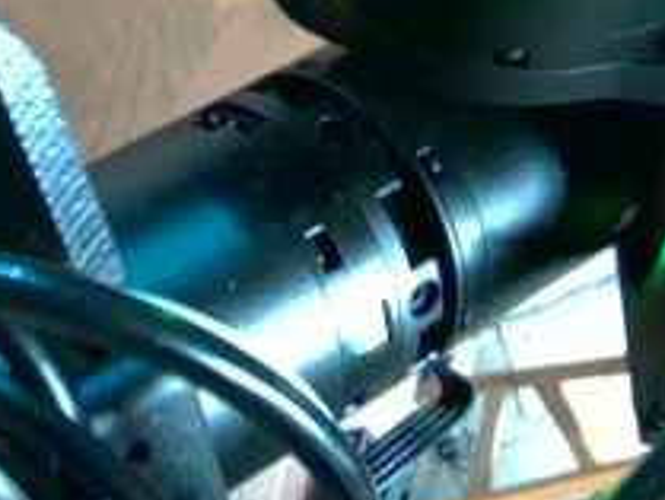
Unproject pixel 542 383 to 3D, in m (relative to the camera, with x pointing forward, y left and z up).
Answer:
(2.318, -0.415, -0.281)

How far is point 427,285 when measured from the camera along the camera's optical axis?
0.534 feet

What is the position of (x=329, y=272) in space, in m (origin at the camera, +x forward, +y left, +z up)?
(0.152, 0.001, -0.003)

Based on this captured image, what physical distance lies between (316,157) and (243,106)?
0.016m

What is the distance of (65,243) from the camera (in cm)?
12.2

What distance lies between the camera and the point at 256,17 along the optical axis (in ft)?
2.461

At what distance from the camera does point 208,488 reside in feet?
0.381

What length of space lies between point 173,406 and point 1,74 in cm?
4.2

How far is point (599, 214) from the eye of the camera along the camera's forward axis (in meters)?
0.184

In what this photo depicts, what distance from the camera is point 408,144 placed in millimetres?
159

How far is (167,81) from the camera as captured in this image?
626mm

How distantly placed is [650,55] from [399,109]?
33 mm

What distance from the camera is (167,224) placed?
144 millimetres

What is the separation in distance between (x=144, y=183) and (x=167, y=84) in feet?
1.599

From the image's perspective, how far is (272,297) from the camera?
0.147 meters

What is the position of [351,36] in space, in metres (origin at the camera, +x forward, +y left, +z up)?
(0.154, -0.002, 0.030)
